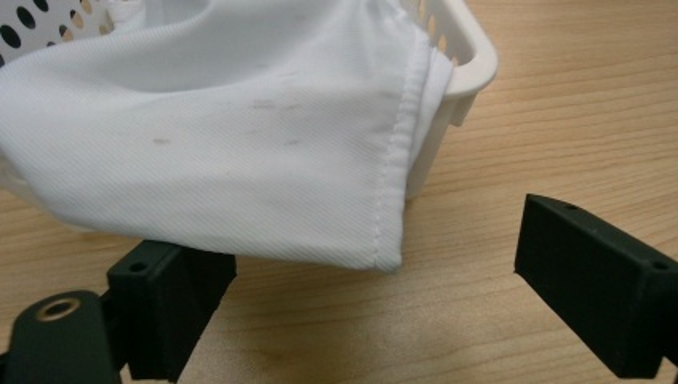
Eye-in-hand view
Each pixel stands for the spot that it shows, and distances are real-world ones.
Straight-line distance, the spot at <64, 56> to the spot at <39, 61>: 6 millimeters.
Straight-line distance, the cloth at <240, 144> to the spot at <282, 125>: 11 millimeters.
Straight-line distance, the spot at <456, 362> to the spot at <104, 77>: 139 millimeters.
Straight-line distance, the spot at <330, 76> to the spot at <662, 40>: 279 millimeters.
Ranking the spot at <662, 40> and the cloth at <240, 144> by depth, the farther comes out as the spot at <662, 40>.
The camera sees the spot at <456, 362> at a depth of 123 millimeters.
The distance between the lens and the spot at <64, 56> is 86 millimeters.
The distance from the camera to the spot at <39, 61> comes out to 85 millimeters.
